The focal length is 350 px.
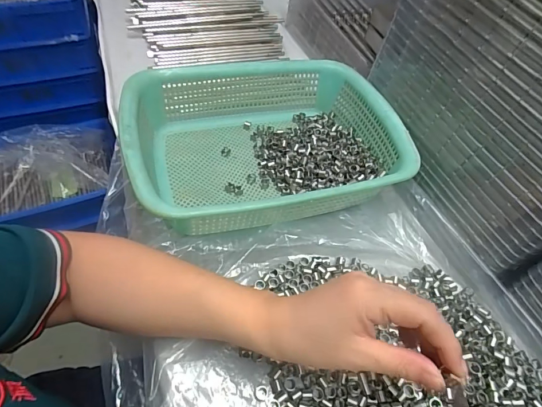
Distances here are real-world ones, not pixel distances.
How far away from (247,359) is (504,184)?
0.278 meters

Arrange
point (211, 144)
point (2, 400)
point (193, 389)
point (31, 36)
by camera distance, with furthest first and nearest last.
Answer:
point (31, 36), point (211, 144), point (193, 389), point (2, 400)

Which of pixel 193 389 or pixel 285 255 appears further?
pixel 285 255

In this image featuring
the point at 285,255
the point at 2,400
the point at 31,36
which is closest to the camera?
the point at 2,400

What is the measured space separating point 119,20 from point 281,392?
0.645 meters

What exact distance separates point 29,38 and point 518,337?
1.205 metres

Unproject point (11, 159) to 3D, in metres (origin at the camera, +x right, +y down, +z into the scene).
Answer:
(-0.702, -0.120, 0.954)

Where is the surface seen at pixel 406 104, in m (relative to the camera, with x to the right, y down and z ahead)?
(0.156, -0.114, 0.399)

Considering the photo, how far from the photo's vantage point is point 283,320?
0.795 feet

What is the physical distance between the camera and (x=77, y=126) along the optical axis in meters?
1.047

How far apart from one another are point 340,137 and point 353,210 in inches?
4.12

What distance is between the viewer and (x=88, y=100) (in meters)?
1.113

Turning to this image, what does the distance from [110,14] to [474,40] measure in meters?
0.611

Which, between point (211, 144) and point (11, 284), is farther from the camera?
point (211, 144)

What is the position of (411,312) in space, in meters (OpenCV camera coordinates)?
(0.086, 0.066, 0.210)

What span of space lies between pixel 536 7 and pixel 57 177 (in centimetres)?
102.4

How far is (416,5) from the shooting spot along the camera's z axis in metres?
0.356

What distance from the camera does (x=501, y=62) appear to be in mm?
288

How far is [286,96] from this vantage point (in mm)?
486

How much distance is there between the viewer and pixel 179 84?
0.416 metres

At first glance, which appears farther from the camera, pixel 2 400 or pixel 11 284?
pixel 11 284

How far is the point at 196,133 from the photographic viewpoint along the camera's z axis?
0.462m

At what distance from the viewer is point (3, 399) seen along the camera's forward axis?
205mm
